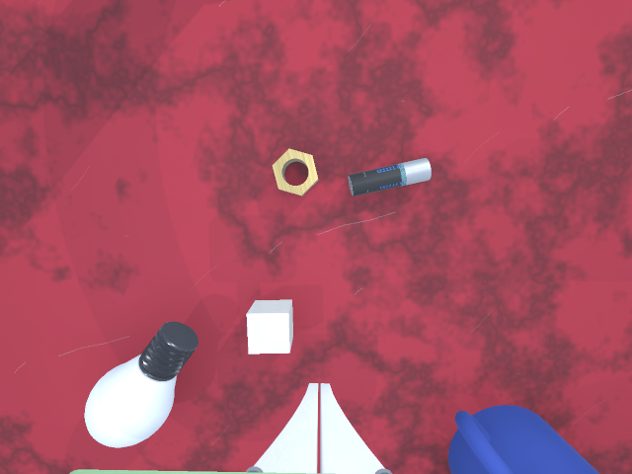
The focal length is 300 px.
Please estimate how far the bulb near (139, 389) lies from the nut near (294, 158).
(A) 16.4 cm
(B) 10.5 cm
A
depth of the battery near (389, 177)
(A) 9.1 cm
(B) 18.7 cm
B
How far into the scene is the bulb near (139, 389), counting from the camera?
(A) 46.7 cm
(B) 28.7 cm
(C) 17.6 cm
C
